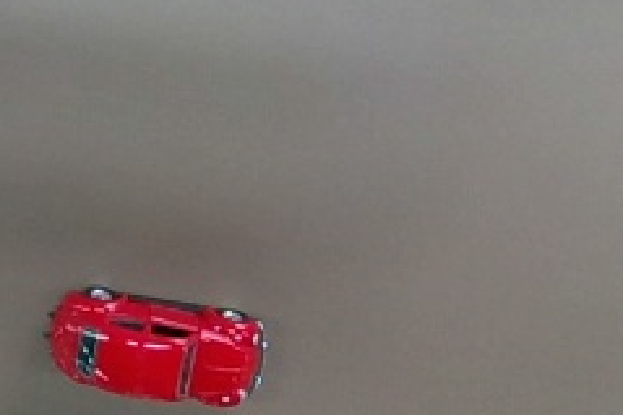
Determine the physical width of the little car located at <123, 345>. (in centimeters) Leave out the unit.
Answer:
4.5
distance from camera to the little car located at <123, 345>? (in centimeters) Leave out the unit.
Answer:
46.9
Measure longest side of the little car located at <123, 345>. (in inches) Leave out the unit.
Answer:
4.0
